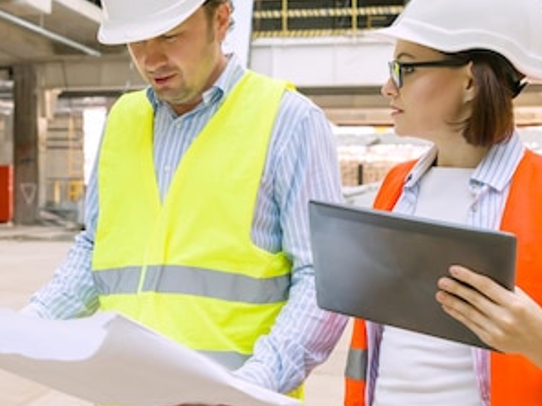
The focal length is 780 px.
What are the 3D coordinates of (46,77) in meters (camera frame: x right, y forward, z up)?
(-6.20, 21.19, 3.47)

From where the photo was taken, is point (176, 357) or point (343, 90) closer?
point (176, 357)

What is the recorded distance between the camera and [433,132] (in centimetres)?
152

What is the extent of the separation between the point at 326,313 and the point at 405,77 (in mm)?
475

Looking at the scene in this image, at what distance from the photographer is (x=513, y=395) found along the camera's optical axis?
1332 mm

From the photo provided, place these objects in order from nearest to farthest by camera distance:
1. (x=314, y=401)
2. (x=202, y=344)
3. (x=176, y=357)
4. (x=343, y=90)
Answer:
1. (x=176, y=357)
2. (x=202, y=344)
3. (x=314, y=401)
4. (x=343, y=90)

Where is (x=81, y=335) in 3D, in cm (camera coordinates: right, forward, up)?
(-28, 112, -19)

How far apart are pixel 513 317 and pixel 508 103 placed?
48 centimetres

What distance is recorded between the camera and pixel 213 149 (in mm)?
1535

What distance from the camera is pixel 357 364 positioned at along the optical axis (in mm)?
1656

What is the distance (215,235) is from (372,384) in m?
0.46

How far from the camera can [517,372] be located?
133 cm

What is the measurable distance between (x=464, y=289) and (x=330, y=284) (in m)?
0.25

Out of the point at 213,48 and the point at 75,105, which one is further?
the point at 75,105

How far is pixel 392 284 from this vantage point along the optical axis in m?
1.22

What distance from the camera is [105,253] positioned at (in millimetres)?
1619

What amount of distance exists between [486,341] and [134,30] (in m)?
0.85

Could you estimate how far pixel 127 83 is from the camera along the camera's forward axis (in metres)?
20.3

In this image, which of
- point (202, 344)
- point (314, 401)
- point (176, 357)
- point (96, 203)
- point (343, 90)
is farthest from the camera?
point (343, 90)

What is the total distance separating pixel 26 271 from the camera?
36.7ft

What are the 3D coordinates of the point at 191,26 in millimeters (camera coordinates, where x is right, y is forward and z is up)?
(-158, 1524, 349)

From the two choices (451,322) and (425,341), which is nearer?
(451,322)

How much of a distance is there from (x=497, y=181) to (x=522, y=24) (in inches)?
11.6
